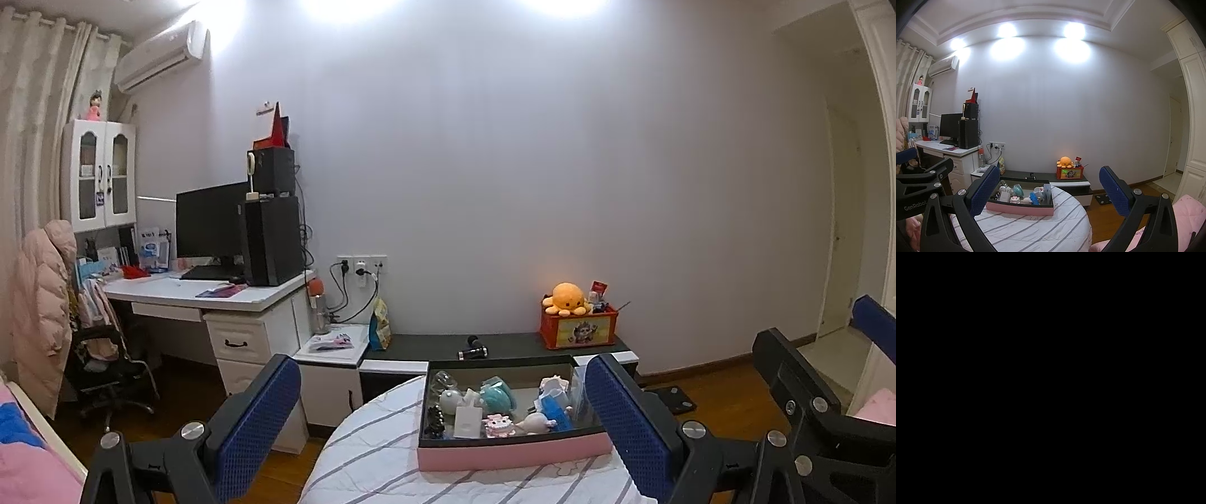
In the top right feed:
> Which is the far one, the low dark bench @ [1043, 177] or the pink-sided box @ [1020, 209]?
the low dark bench
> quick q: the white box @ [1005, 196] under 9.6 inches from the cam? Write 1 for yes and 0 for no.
0
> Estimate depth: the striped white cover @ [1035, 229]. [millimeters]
311 millimeters
